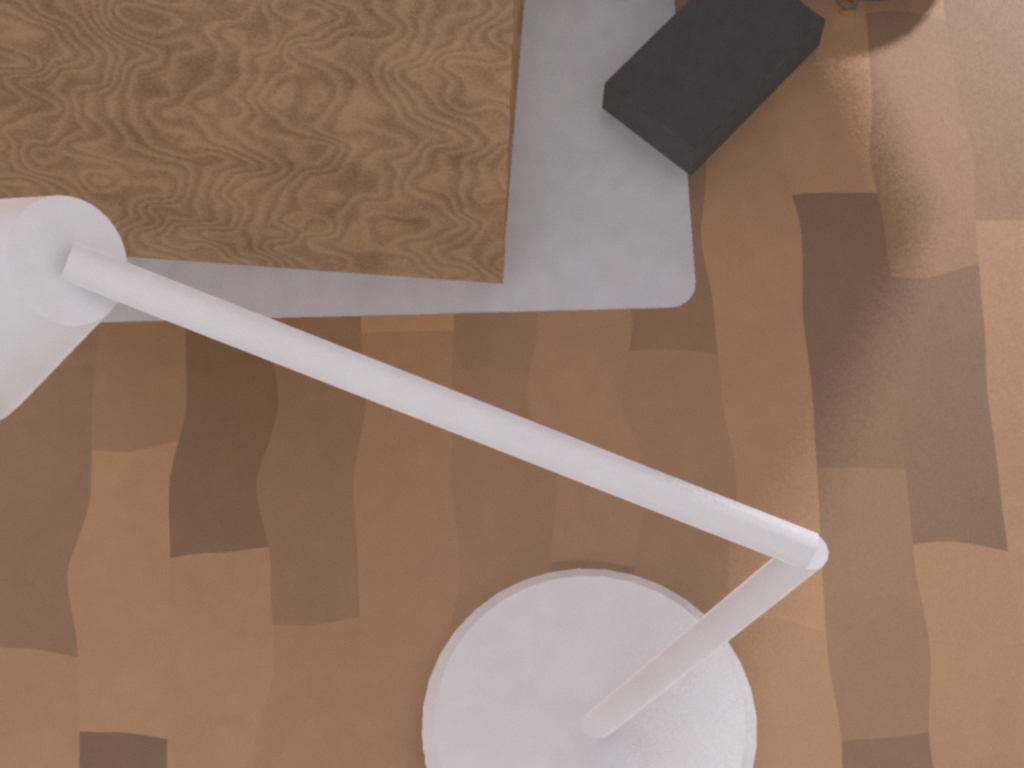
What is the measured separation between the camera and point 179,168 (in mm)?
1076

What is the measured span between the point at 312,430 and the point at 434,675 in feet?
0.410

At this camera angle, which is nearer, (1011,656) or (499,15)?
(499,15)

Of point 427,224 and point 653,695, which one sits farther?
point 427,224

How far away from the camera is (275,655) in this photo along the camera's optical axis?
1079 mm

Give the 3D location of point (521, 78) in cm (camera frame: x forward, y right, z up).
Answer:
(119.3, 0.4, 13.7)

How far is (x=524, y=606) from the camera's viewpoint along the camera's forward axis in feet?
3.514

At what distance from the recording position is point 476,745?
104.7 centimetres

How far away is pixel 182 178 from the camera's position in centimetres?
108.4

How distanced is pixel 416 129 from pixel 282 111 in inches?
2.06

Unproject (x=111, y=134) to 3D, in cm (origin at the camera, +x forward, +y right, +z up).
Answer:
(105.5, -15.9, 9.9)

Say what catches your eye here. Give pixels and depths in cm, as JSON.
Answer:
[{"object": "nut", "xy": [846, 10], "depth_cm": 120.7}]

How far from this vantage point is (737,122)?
117.7 cm

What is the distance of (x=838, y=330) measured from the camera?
114.5 cm

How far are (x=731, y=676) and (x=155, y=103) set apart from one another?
32.0cm

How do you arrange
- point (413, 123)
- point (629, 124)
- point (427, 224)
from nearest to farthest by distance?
1. point (413, 123)
2. point (427, 224)
3. point (629, 124)

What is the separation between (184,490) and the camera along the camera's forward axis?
1.108 m

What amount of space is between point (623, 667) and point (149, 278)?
0.338 m
